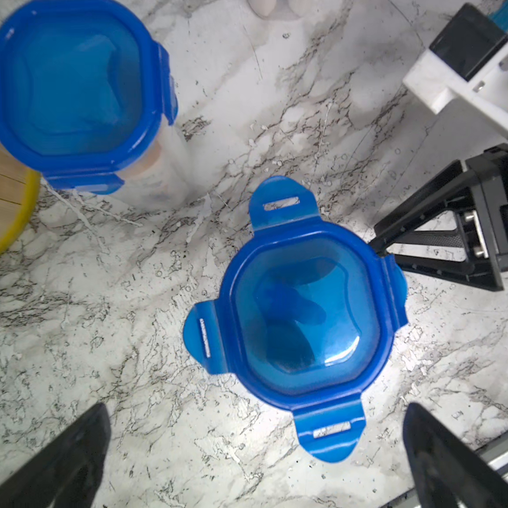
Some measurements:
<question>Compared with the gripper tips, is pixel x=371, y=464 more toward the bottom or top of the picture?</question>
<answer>Bottom</answer>
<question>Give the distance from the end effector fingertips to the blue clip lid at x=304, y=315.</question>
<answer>Around 5.0 centimeters</answer>
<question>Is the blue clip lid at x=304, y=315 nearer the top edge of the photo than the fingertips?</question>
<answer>Yes</answer>
